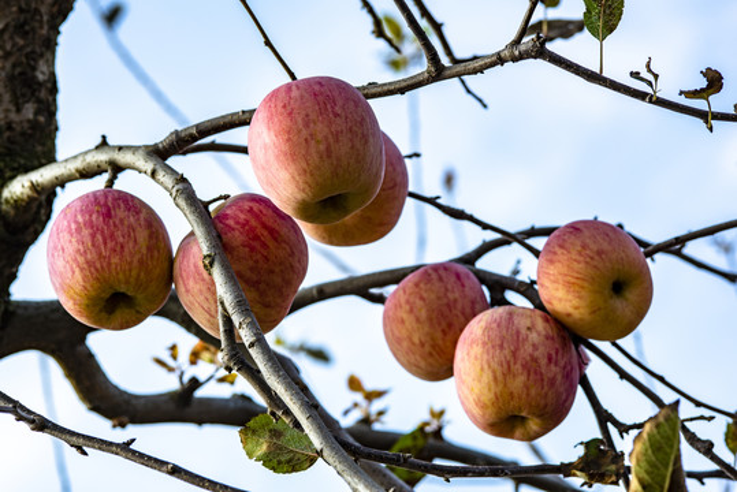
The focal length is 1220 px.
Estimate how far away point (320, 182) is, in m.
0.72
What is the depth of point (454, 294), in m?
0.88
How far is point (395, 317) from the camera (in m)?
0.90
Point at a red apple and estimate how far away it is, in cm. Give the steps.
Pixel: (316, 149)
Edges: (293, 81), (342, 217)
Apparent span = sqrt((342 - 293)**2 + (217 - 81)**2) = 145 px
True span ~ 8.6 cm
Depth = focal length * true span / apparent span = 1220 * 8.6 / 145 = 72.4 cm
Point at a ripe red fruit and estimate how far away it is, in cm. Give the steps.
Pixel: (249, 258)
Edges: (186, 309), (296, 223)
Apparent span = sqrt((296 - 186)**2 + (309 - 223)**2) = 140 px
True span ~ 8.3 cm
Depth = focal length * true span / apparent span = 1220 * 8.3 / 140 = 72.3 cm
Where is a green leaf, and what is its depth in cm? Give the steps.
Pixel: (276, 446)
Edges: (241, 429), (313, 462)
Apparent span = sqrt((313 - 241)**2 + (462 - 429)**2) = 79 px
True span ~ 4.1 cm
Depth = focal length * true span / apparent span = 1220 * 4.1 / 79 = 63.3 cm
